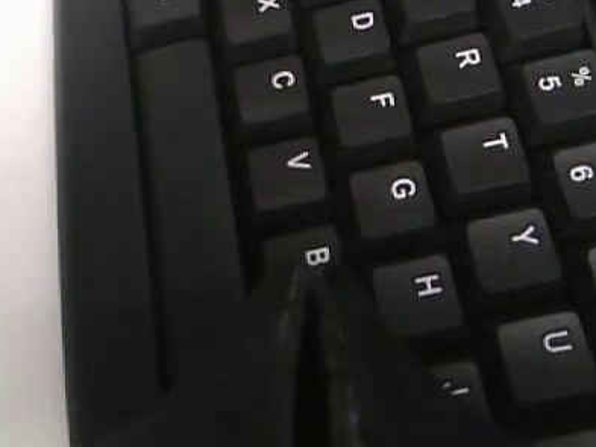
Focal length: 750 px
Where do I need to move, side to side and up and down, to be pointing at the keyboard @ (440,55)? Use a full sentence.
The lateral and vertical move bringing the gripper in line with the keyboard is 2.8 cm to the right and 3.9 cm up.
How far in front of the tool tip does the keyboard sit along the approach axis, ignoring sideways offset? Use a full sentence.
Ignoring sideways offset, the keyboard is ahead of the fingertips along the approach axis by 4.7 cm.
